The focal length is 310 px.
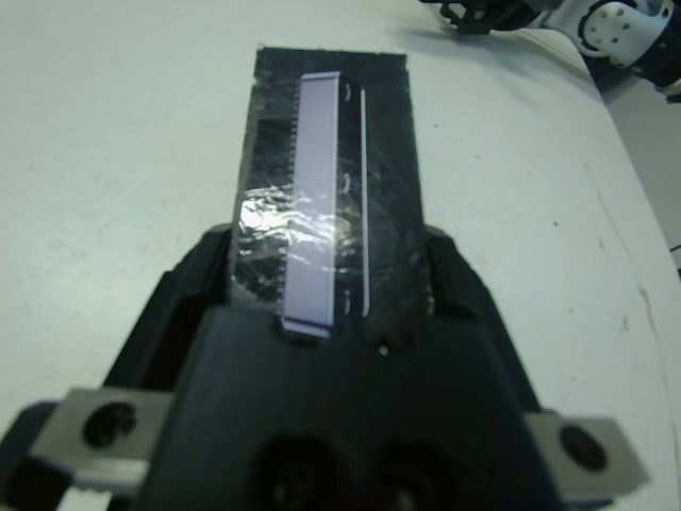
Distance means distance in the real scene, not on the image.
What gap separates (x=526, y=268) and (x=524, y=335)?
0.039 m

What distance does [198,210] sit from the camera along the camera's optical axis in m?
0.127

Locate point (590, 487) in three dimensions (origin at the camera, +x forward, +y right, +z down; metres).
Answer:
(0.043, 0.038, 0.033)

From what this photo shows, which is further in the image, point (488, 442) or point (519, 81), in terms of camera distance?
point (519, 81)

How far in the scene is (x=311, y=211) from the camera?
91mm

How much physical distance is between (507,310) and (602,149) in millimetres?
213

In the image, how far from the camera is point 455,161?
19.0 cm

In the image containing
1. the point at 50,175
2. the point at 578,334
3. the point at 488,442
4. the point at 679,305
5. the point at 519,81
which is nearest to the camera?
the point at 488,442

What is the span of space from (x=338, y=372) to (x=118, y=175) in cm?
12.4

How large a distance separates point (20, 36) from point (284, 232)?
0.182 m

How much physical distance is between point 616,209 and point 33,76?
0.348m

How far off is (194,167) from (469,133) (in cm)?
17.6

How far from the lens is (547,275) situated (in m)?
0.164

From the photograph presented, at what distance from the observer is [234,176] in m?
0.140

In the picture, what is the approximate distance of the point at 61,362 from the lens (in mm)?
91

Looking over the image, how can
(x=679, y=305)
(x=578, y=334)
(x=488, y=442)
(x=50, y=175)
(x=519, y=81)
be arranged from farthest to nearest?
(x=519, y=81)
(x=679, y=305)
(x=578, y=334)
(x=50, y=175)
(x=488, y=442)

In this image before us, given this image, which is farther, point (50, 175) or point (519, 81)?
point (519, 81)

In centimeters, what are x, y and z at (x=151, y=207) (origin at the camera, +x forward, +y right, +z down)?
(12.2, -6.6, -2.0)

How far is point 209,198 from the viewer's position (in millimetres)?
131

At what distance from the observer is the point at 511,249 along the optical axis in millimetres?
166

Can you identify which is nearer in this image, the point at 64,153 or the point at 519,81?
the point at 64,153

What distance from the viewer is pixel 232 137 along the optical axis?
5.96 inches

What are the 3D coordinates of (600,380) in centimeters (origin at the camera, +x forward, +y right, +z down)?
(14.0, 12.7, 5.6)
